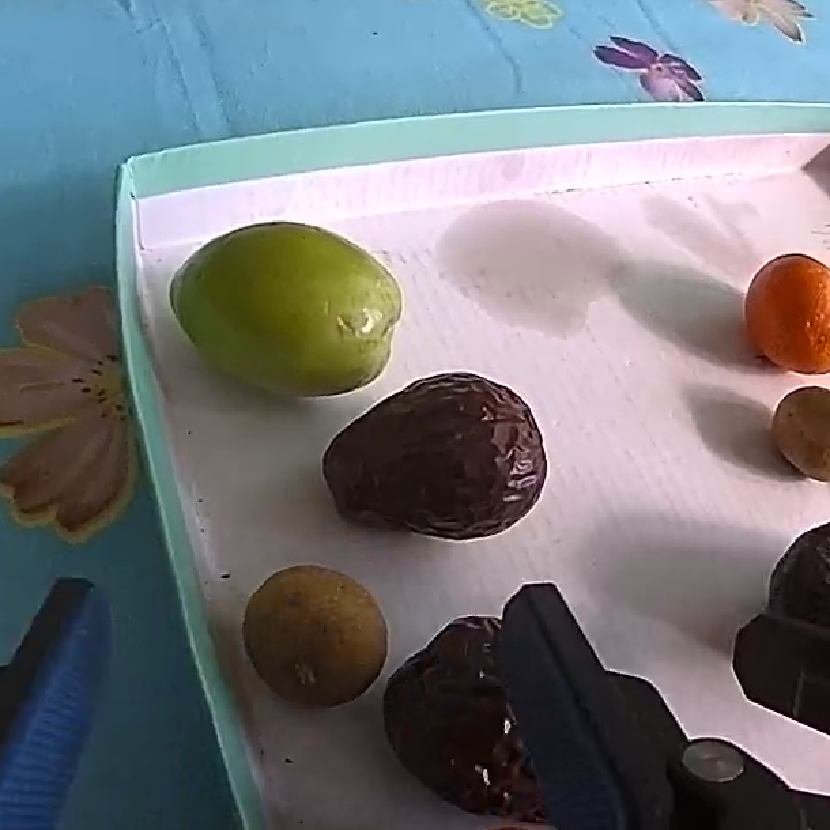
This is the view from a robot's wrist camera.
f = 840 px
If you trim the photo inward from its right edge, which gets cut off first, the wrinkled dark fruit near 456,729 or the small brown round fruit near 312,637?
the wrinkled dark fruit
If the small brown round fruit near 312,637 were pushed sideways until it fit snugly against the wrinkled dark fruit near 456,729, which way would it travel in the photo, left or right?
right
